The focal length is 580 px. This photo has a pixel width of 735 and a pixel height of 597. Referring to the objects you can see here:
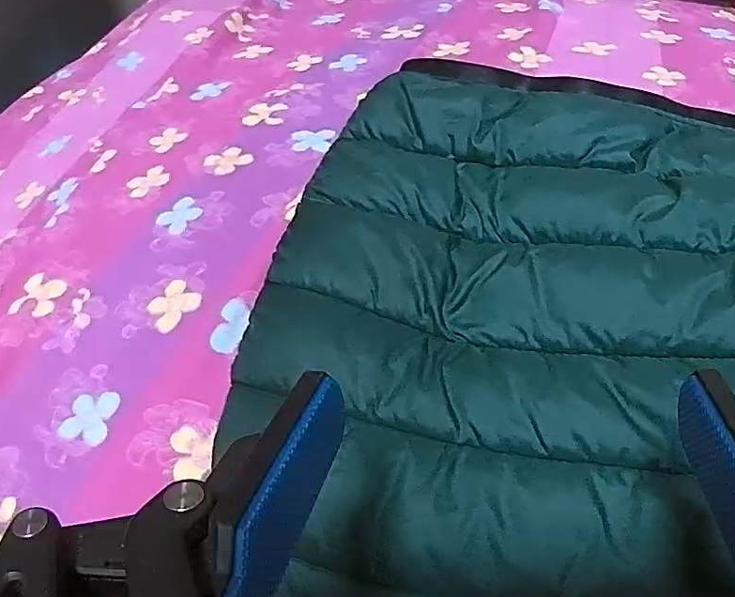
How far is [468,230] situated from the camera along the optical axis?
21.4cm

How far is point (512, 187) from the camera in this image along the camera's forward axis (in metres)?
0.213

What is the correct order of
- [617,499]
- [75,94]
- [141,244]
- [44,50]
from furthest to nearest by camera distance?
1. [44,50]
2. [75,94]
3. [141,244]
4. [617,499]

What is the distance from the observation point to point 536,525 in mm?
138

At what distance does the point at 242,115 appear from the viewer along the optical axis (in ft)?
1.651

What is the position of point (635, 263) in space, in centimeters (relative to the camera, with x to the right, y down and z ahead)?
(8.7, -1.1, 17.4)

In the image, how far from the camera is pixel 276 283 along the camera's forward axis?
21.5cm

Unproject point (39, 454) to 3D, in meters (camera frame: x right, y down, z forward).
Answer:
(-0.189, 0.091, 0.281)

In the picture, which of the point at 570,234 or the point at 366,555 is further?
the point at 570,234

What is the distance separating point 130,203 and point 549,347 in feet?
1.216

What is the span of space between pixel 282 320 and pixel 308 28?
21.91 inches

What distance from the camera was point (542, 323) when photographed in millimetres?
178

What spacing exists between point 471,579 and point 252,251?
269mm

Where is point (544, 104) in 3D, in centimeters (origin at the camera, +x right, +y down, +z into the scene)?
(7.4, -8.3, 22.9)

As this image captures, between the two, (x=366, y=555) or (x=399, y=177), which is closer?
(x=366, y=555)

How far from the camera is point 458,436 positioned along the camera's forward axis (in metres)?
0.163

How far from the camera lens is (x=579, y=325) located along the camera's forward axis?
0.564 feet

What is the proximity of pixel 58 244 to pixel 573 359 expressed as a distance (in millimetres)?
399

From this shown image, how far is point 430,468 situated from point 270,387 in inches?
2.37

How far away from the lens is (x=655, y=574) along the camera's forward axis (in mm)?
121

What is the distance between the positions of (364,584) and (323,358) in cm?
7.2

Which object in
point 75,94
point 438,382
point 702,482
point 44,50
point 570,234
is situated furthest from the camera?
point 44,50

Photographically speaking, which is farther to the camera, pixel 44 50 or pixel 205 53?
pixel 44 50
